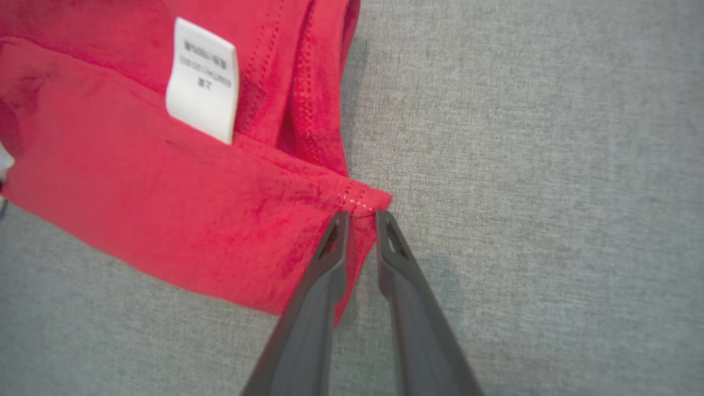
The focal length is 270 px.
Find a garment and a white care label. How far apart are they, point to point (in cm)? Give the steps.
Garment: pixel (209, 210), depth ≈ 10.3 cm
White care label: pixel (204, 81), depth ≈ 8.5 cm
Gap in the image plane ≈ 4.3 cm
Depth gap = 10.3 - 8.5 = 1.8 cm
Straight-line distance = √(gap in the image plane² + depth gap²) = √(4.3² + 1.8²) = 4.7 cm
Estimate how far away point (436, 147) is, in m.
0.112
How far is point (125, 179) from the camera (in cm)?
10.7
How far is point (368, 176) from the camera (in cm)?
11.3
